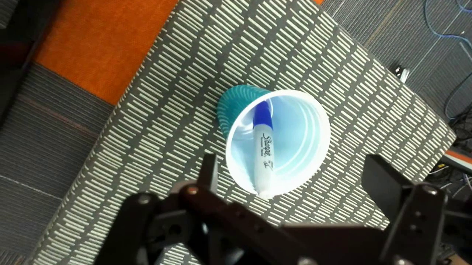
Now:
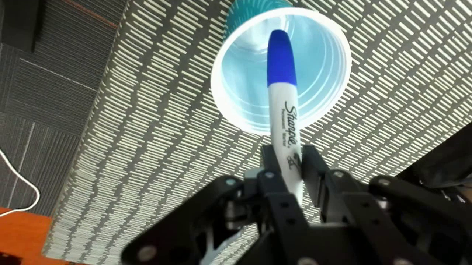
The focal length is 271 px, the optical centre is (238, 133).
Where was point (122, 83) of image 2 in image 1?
[107, 166]
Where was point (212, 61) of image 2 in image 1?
[195, 143]
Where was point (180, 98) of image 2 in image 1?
[162, 179]
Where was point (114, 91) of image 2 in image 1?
[96, 175]
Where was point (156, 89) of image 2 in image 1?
[139, 170]
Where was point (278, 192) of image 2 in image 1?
on the gripper
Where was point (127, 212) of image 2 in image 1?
out of view
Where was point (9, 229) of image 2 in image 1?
out of view
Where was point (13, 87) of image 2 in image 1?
out of view
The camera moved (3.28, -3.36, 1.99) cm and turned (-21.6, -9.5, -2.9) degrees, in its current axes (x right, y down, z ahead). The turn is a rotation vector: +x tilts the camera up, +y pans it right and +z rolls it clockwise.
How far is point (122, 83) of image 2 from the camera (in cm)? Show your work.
Same point in image 1: (107, 166)
Lens distortion: small
With the camera's turn undone = (107, 166) rotated by (21.6, 9.5, 2.9) degrees = (157, 58)
Disparity in x = 157 - 122 = 35 px
Pixels from centre = 157 - 238 = -81 px
Depth = (focal length * move right - pixels from centre * move ahead) / disparity = (271 * 3.28 - (-81) * 1.99) / 35 = (888.88 - (-161.19)) / 35 = 1050.07 / 35 = 30.0 cm
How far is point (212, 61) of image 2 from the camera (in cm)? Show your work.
Same point in image 1: (195, 143)
Lens distortion: small
With the camera's turn undone = (195, 143) rotated by (21.6, 9.5, 2.9) degrees = (242, 36)
Disparity in x = 242 - 212 = 30 px
Pixels from centre = 242 - 238 = 4 px
Depth = (focal length * move right - pixels from centre * move ahead) / disparity = (271 * 3.28 - 4 * 1.99) / 30 = (888.88 - 7.96) / 30 = 880.92 / 30 = 29.4 cm
